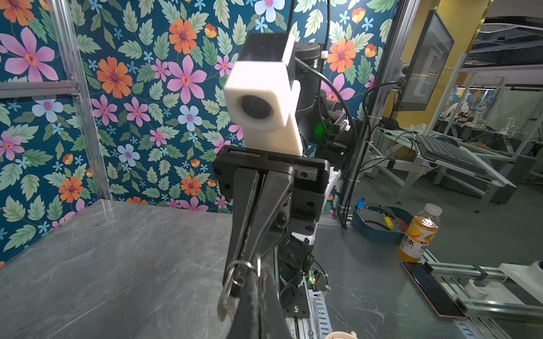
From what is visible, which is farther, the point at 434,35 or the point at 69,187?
the point at 69,187

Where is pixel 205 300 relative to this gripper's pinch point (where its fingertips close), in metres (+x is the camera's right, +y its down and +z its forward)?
(-0.137, 0.250, 0.378)

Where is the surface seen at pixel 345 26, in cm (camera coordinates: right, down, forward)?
(25.8, -41.0, 57.2)

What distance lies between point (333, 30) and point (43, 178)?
0.99 metres

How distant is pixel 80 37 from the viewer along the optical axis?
60.4cm

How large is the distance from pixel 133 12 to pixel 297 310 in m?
0.91

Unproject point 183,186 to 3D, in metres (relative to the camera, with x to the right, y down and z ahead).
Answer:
(-0.326, 0.058, 0.808)

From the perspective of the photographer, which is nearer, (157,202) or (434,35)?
(434,35)

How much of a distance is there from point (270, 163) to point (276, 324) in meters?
0.12

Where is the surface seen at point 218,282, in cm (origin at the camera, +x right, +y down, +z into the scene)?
(-11.4, 28.3, 51.5)

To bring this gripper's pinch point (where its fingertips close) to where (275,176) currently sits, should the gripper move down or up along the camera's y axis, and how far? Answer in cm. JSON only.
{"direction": "up", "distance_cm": 4.7}

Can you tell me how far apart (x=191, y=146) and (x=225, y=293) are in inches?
27.23

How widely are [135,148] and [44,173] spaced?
0.840 ft

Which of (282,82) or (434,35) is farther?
(434,35)

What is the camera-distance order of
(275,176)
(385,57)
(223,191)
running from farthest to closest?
(385,57) > (223,191) > (275,176)

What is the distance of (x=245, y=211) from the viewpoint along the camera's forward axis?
14.3 cm

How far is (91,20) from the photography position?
0.58 meters

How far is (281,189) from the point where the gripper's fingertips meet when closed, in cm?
6.8

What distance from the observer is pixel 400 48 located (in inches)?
22.22

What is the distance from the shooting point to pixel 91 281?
48.0 centimetres

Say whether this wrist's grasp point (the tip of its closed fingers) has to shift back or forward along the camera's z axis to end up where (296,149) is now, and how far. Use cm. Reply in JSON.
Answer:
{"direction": "forward", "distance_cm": 7.3}

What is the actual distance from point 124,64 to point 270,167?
0.73 m

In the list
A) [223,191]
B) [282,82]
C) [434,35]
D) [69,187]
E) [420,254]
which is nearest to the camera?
[282,82]

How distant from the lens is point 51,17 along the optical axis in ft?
1.83

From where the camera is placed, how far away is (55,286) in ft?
1.51

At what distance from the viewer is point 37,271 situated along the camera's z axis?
485 millimetres

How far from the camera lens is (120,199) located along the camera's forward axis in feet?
2.75
